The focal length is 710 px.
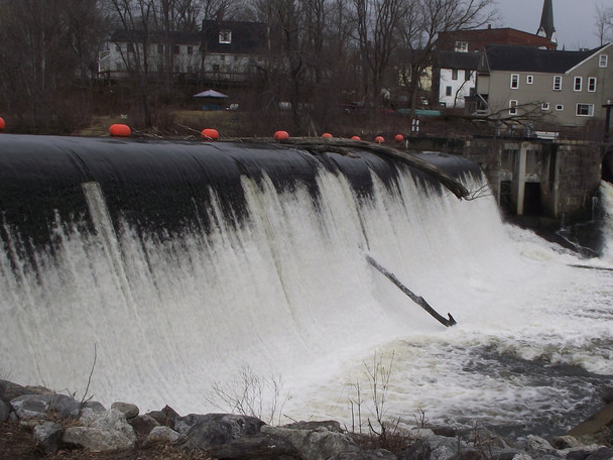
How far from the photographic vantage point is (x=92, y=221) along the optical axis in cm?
917

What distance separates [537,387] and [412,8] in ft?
119

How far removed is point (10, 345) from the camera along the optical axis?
24.7 feet

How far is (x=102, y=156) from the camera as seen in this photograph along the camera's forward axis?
10.2 metres

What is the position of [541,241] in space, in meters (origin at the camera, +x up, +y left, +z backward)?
(-0.40, -8.26, -24.44)

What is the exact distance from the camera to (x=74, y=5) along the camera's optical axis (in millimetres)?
40522

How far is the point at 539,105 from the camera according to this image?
47790 millimetres

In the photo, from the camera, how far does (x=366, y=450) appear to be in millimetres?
5395

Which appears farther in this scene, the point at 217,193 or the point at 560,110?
the point at 560,110

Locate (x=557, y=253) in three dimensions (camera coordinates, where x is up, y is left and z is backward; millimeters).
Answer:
(-797, -8457, -23467)

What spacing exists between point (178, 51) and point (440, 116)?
1892cm

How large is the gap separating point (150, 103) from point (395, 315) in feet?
92.2

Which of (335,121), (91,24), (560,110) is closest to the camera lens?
(335,121)

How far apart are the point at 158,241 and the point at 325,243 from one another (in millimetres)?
4238

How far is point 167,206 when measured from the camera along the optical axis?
410 inches

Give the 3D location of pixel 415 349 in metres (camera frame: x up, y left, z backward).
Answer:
(-2.04, -1.87, -11.96)

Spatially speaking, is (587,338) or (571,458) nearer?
(571,458)

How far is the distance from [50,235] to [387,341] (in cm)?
609

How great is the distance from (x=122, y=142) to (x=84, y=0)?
109 ft

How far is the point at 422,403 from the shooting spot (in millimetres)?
9452

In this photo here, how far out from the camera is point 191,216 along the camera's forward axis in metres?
10.7

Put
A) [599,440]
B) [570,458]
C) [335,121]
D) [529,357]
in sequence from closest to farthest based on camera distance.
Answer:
[570,458] → [599,440] → [529,357] → [335,121]

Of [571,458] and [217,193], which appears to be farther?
[217,193]
